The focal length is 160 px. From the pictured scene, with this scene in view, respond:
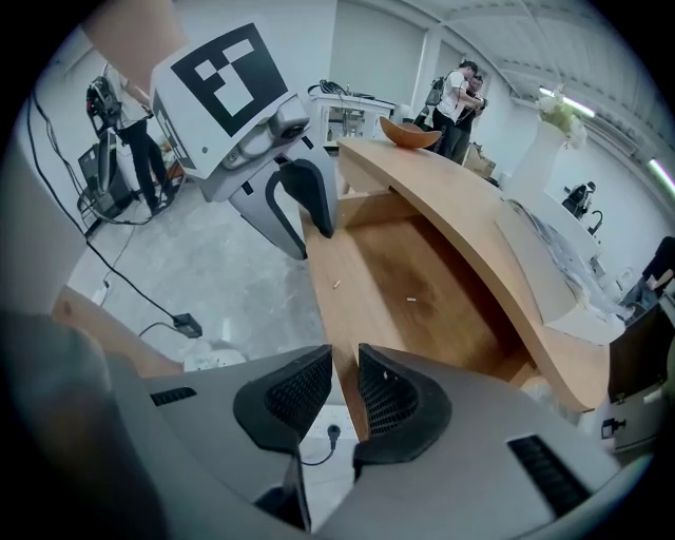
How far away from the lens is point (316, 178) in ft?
0.473

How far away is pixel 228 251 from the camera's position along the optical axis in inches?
27.32

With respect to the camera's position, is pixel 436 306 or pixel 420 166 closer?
pixel 436 306

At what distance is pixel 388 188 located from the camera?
0.886 feet

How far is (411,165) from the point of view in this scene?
0.314 metres

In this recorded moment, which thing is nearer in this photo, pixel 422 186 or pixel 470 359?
pixel 470 359

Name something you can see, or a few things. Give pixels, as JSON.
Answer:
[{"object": "board", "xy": [335, 280]}]

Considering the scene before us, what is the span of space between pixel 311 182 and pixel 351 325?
0.549 feet

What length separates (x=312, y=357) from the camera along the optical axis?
0.089 m

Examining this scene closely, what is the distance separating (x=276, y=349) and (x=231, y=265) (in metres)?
0.450

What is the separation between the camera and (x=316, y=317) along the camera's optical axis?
0.541m

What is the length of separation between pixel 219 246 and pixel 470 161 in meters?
3.981

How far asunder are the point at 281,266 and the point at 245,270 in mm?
163

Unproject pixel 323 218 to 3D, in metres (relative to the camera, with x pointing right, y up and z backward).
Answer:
(-0.023, 0.055, -0.172)

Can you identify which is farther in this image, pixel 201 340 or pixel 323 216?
pixel 201 340

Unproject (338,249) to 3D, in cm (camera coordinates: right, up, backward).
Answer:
(-1.0, 3.2, -26.3)

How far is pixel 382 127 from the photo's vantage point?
1.555 feet

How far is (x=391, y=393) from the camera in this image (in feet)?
0.220
